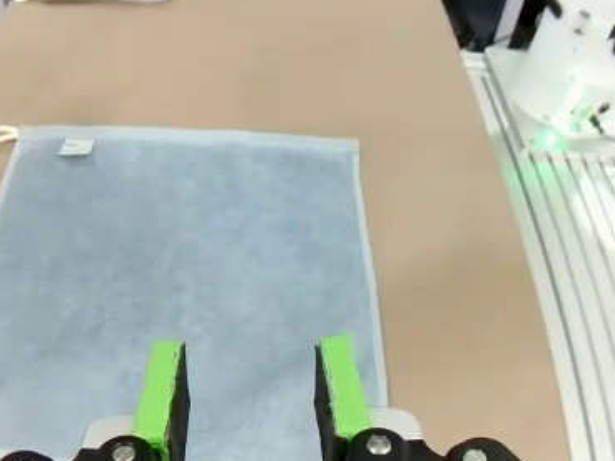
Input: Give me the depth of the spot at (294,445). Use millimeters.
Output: 407 millimeters
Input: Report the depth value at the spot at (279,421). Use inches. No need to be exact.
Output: 16 inches
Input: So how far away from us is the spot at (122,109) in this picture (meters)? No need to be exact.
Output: 0.60 meters
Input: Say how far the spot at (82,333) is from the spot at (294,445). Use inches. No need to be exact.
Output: 7 inches
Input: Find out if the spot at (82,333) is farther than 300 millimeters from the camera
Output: yes
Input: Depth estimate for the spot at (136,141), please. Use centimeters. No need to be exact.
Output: 57 centimeters
